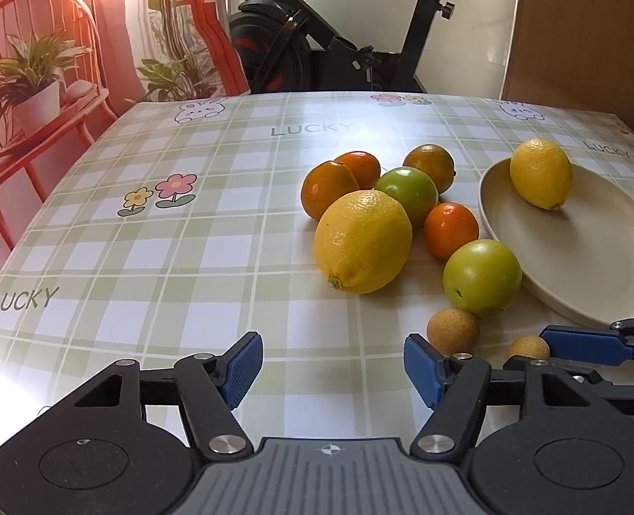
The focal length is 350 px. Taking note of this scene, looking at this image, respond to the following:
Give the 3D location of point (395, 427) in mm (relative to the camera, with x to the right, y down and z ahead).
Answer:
(38, 84, 158)

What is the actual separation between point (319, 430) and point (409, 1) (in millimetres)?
1367

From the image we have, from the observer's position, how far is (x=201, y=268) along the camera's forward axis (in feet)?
0.78

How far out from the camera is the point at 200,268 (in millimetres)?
237

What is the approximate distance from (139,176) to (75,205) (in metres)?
0.08

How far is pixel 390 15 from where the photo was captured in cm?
108.5

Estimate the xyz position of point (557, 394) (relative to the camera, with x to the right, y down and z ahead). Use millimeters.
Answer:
(60, 35, 70)

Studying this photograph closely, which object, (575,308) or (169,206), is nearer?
(575,308)

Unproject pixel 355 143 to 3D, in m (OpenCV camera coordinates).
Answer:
(0.038, -0.116, 0.347)

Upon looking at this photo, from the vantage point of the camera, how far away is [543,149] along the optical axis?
233mm

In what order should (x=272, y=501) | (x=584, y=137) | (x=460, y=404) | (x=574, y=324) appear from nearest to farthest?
1. (x=272, y=501)
2. (x=460, y=404)
3. (x=574, y=324)
4. (x=584, y=137)

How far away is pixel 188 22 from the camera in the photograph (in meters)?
0.89

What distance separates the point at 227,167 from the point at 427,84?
3.800 feet

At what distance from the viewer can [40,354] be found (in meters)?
0.19

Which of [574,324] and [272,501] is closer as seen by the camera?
[272,501]

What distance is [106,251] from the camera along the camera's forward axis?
253mm

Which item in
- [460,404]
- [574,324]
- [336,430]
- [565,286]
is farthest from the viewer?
[565,286]

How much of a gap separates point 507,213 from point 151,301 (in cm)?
27.4

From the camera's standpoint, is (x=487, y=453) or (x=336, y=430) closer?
(x=487, y=453)

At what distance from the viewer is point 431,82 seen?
3.871 ft

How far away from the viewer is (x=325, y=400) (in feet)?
0.56

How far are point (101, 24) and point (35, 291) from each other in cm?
77.1

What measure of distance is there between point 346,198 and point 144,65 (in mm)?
945
